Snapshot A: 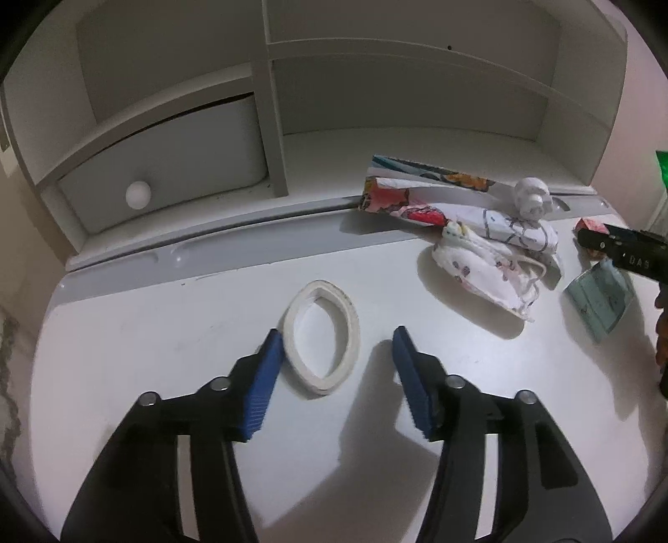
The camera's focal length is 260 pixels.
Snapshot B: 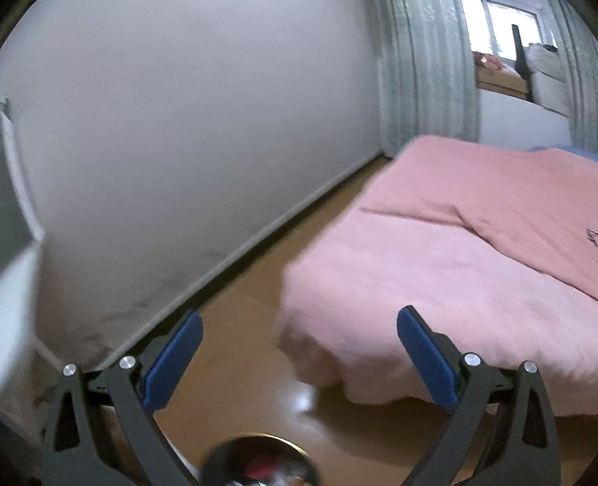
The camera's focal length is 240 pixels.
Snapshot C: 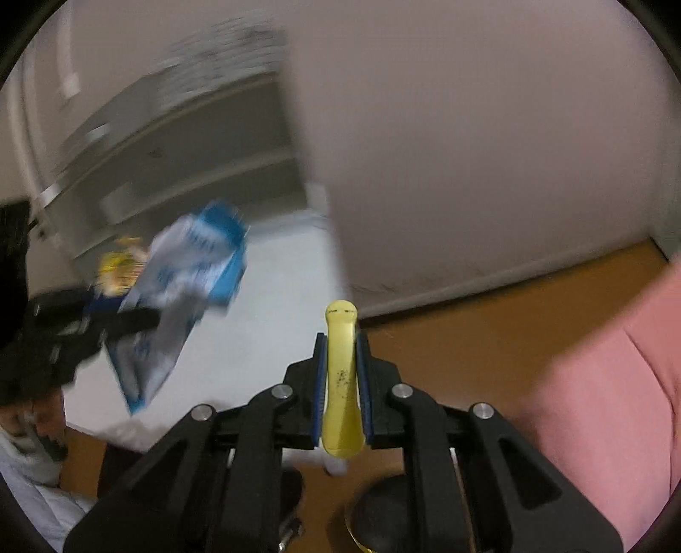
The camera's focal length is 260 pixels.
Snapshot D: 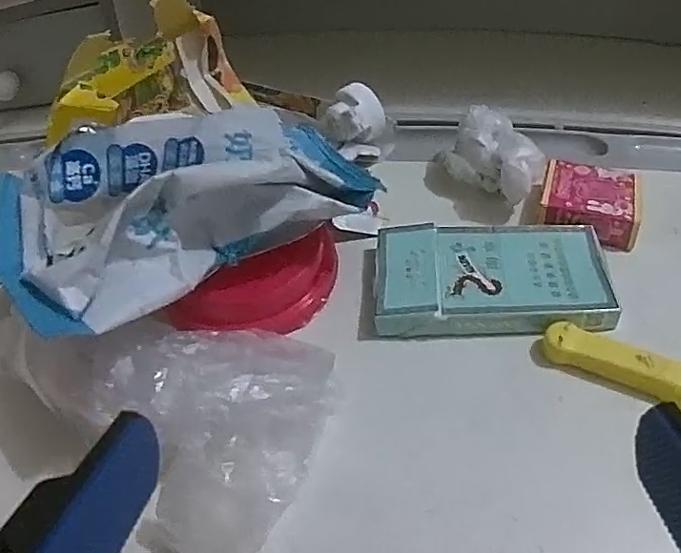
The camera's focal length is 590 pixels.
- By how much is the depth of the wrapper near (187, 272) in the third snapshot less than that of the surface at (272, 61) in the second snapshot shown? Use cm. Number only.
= 79.0
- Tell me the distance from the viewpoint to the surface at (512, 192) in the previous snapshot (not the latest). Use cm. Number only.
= 73.0
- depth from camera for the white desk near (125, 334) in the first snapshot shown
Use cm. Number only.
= 12.8
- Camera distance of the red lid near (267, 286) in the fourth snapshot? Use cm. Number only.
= 23.6
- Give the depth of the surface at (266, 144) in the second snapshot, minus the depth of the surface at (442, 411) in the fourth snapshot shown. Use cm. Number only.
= 86.0
